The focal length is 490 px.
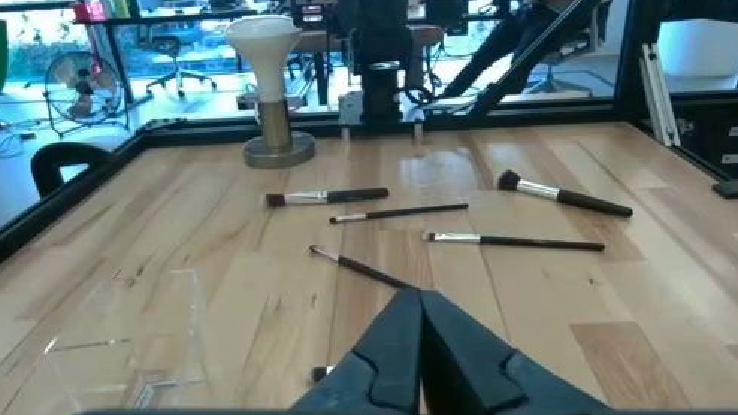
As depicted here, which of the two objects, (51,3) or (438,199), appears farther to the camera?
(51,3)

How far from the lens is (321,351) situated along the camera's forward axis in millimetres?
329

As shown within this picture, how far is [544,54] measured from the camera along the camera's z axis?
690 millimetres

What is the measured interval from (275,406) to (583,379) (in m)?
0.190

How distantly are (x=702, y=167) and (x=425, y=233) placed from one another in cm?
35.6

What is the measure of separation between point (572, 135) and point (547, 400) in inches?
27.02

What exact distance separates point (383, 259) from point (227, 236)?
166 millimetres

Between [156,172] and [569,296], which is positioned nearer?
[569,296]

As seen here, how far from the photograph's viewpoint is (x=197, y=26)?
13.174 feet

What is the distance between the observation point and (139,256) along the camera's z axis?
1.518ft

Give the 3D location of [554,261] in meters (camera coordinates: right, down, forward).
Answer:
(0.158, 0.046, 0.405)

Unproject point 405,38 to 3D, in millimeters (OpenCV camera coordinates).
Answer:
(50, -231, 670)

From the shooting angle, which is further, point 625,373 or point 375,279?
point 375,279

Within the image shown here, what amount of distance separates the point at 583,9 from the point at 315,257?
0.510 m

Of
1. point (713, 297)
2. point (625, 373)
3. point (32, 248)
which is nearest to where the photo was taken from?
point (625, 373)

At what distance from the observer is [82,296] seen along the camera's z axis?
0.409 meters

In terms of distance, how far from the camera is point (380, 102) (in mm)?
721

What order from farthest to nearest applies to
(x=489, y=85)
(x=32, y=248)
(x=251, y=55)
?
1. (x=489, y=85)
2. (x=251, y=55)
3. (x=32, y=248)

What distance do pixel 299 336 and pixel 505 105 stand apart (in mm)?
554

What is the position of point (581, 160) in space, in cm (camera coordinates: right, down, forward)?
(26.5, -5.8, 59.9)

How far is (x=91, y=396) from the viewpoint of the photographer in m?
0.307

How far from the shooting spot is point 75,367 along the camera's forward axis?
33.1 cm

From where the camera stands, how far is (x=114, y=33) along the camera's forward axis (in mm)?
3855
